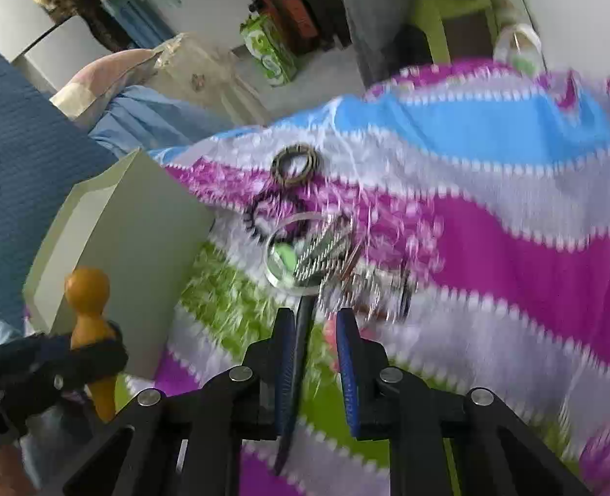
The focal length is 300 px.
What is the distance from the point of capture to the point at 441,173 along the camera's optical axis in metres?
0.19

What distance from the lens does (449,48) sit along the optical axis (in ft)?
1.44

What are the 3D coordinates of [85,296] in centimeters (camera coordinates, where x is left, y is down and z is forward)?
(10.9, 2.5, 11.8)

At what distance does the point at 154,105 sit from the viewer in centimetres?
51.4

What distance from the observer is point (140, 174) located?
0.21m

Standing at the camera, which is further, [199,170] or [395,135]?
[199,170]

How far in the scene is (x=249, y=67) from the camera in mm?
1641

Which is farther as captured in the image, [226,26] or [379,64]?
[226,26]

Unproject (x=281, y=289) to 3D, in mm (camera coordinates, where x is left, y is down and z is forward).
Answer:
(17, 30, 215)

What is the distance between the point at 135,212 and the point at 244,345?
136 mm

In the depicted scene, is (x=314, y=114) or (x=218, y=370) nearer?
(x=218, y=370)

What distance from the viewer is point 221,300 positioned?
23.1 cm

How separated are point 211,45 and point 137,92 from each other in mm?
338

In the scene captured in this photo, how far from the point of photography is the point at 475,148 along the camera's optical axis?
19.8 cm

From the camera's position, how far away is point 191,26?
1.74 meters

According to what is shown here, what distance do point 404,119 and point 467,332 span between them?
18.0 cm

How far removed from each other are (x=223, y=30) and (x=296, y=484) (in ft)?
8.24

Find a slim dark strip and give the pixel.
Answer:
(301, 337)
